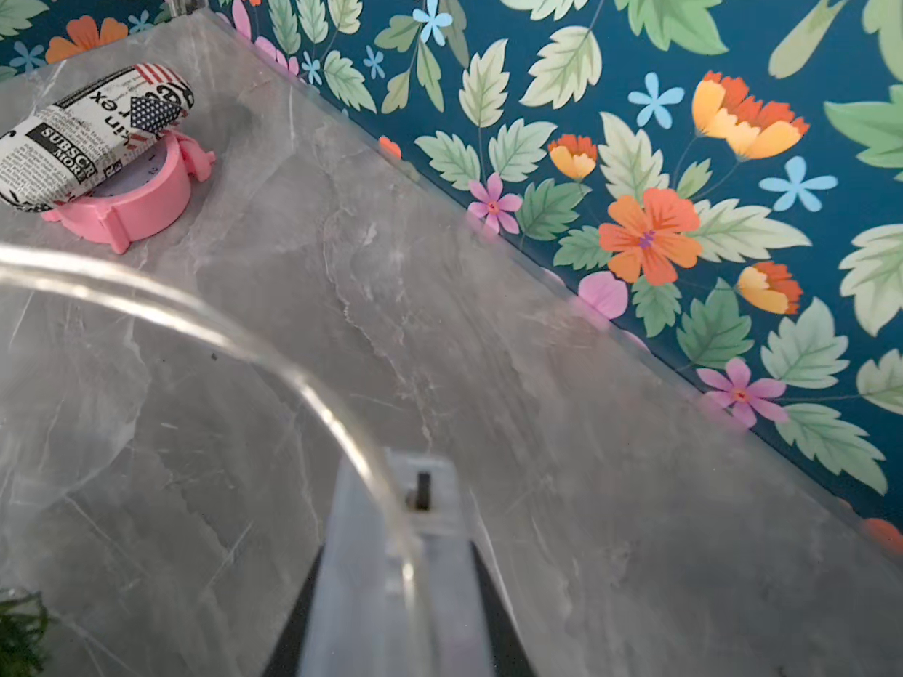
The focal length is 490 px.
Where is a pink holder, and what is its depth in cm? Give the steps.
Pixel: (115, 221)
Edge pixels: (80, 236), (209, 151)
Size in pixels = √((209 − 80)² + (236 − 151)²) = 154 px
True size ≈ 12.6 cm
Depth = focal length × true size / size in pixels = 490 × 12.6 / 154 = 40.1 cm
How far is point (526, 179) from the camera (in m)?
0.417
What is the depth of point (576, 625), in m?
0.293
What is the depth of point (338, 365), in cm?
36.6
